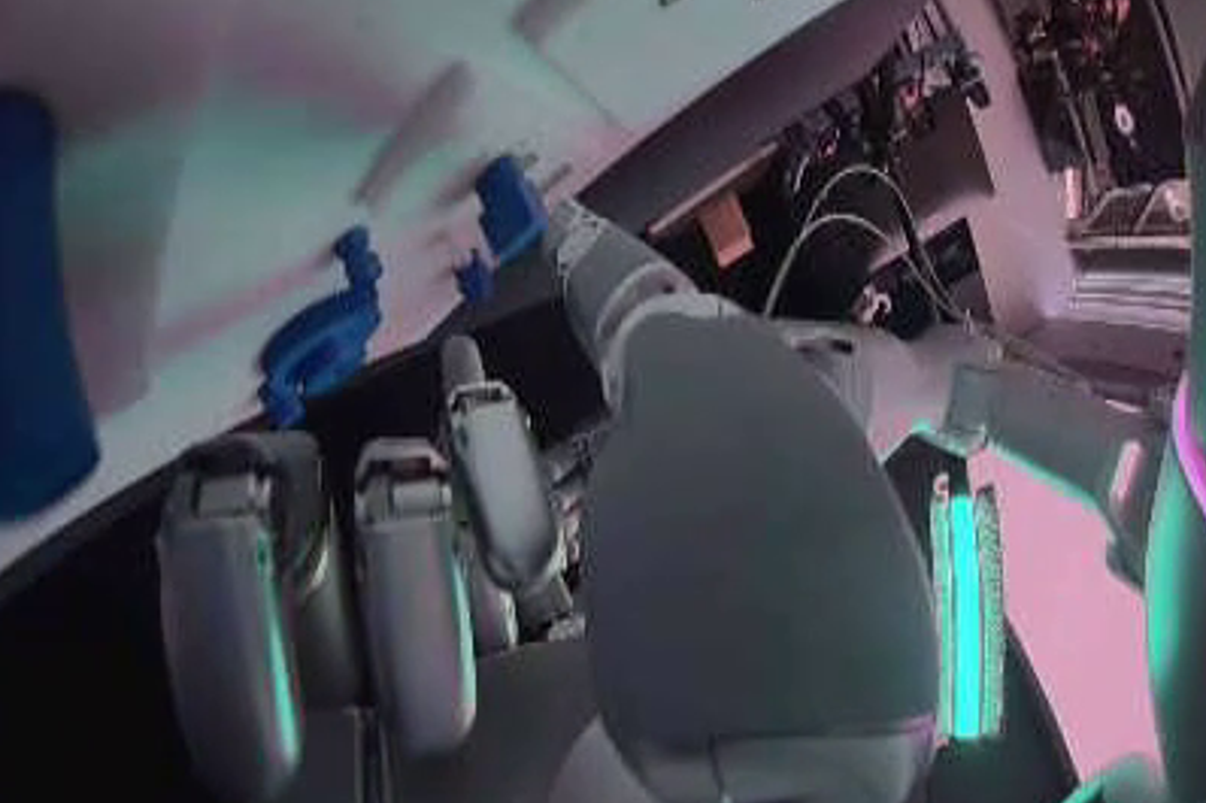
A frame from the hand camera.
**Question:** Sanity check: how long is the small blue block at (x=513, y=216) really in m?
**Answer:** 0.032 meters

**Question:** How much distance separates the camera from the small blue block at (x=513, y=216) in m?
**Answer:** 0.132 meters

